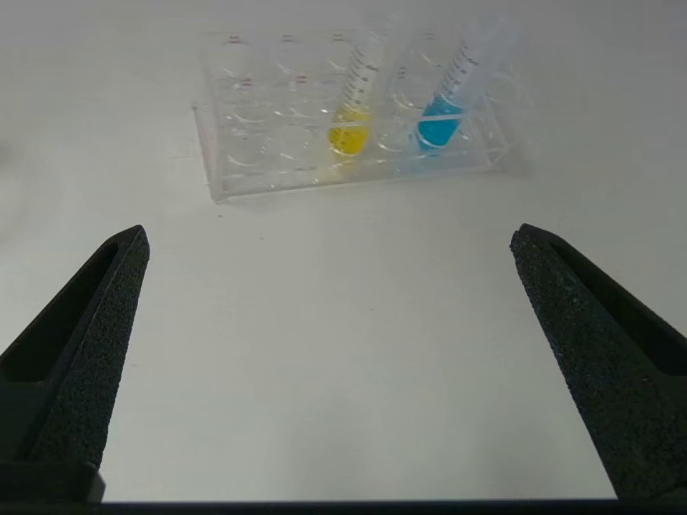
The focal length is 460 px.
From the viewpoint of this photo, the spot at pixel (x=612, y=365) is 8.8 cm away.
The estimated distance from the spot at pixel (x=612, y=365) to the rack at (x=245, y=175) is 29.4 cm.
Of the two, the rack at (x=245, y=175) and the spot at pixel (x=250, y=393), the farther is the rack at (x=245, y=175).
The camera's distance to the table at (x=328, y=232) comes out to 34.8 cm.
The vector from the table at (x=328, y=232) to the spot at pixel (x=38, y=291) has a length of 20.0 cm.
